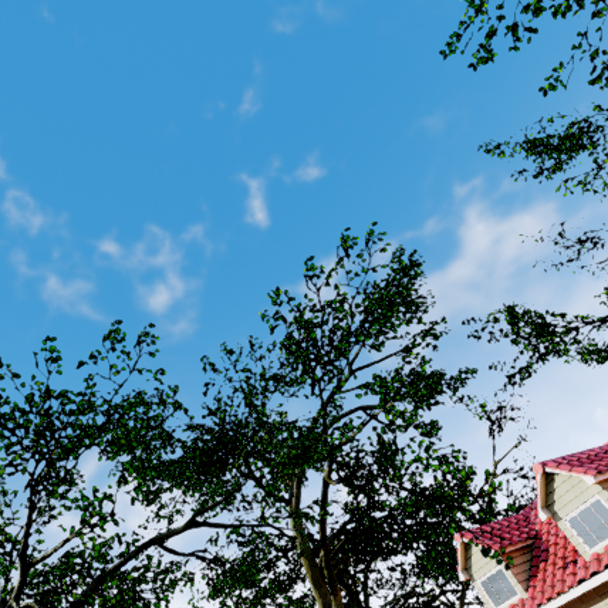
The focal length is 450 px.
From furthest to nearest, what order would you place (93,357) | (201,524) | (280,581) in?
(280,581) > (201,524) > (93,357)

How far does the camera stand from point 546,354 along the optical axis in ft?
91.1

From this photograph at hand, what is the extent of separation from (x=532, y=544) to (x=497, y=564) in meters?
2.96

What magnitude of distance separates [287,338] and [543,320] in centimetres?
1527

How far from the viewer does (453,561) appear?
24977 mm

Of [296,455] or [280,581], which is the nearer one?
[296,455]

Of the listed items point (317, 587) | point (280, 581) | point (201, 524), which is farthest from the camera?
point (280, 581)

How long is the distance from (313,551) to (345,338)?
1377 cm

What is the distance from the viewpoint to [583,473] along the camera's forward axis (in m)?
13.8

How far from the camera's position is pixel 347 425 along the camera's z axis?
415 inches

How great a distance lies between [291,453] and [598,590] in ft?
35.7

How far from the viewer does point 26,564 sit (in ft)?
24.3

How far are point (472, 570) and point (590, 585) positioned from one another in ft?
16.5

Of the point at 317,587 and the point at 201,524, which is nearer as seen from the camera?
the point at 201,524

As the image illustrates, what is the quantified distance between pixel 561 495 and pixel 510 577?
13.3 feet

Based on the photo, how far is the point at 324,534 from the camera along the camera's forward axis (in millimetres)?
23271

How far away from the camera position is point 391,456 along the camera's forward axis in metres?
33.7

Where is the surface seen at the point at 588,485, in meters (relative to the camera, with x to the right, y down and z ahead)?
(8.40, 5.48, 13.96)

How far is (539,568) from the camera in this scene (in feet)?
52.8

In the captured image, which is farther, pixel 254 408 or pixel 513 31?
pixel 254 408

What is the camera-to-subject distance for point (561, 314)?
90.6ft

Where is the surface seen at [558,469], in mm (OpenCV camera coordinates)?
(7793, 5207, 14446)

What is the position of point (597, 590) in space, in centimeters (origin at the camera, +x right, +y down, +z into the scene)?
(864, 859, 1371)
